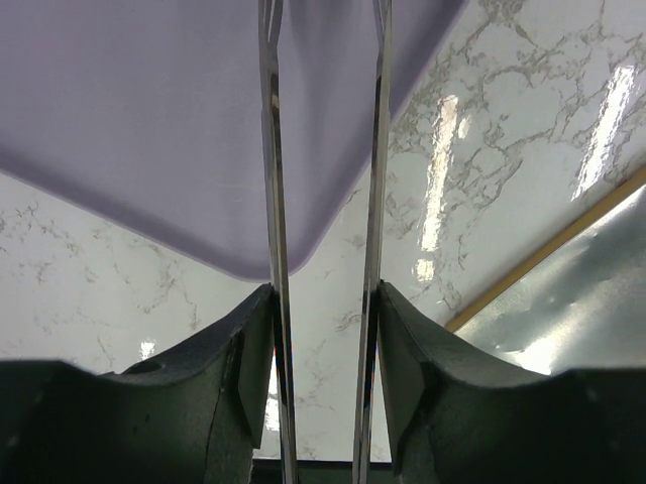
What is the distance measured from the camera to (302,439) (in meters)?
0.316

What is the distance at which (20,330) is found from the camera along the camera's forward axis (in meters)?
0.266

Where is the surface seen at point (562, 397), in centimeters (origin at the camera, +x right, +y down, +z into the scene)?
(2.2, 1.4, 3.6)

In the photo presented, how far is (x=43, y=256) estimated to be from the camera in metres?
0.239

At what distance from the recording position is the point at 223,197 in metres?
0.219

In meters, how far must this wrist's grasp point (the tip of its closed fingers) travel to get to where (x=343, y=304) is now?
0.108

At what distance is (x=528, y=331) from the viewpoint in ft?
0.858

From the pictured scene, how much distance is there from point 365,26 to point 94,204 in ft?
0.559

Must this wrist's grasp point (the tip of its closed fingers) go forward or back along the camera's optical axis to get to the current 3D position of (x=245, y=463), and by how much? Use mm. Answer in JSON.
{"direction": "back", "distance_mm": 55}

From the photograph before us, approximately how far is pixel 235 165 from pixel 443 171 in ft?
0.367

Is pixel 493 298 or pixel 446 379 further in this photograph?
pixel 493 298

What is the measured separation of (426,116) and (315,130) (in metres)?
0.057

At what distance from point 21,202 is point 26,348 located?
115mm

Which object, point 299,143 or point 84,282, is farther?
point 84,282

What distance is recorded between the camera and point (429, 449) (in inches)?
2.78

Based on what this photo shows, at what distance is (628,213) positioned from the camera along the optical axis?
22.1 cm

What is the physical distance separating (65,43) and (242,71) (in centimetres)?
8.3

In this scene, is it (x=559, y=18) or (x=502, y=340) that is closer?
(x=559, y=18)

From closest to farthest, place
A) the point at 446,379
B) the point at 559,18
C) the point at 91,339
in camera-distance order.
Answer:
the point at 446,379, the point at 559,18, the point at 91,339

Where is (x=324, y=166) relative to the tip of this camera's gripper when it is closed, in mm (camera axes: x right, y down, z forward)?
(-1, -59, 61)

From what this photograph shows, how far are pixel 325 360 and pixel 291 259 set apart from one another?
0.281 ft

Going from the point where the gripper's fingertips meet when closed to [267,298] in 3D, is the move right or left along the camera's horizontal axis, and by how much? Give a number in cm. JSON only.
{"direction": "left", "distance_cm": 1.8}

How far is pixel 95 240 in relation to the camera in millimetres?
234

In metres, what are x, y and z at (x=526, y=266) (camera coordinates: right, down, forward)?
(0.120, 0.014, 0.239)

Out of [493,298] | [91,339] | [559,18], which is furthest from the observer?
[91,339]

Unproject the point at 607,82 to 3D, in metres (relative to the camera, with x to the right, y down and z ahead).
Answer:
(0.137, -0.080, 0.193)

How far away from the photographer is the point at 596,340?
0.265 metres
